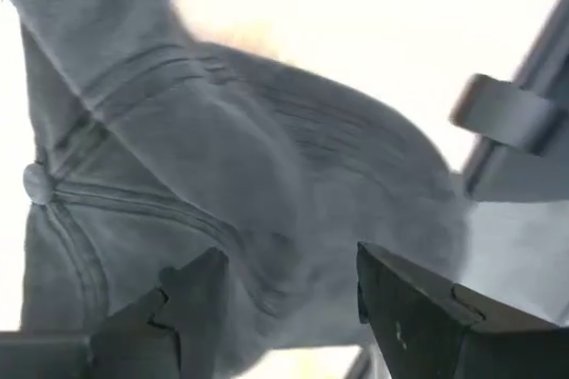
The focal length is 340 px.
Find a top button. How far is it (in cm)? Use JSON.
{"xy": [38, 183], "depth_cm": 14.7}
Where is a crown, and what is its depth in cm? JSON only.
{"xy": [277, 200], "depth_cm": 15.7}
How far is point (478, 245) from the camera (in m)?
0.215
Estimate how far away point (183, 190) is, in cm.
14.9
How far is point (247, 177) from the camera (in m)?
0.151
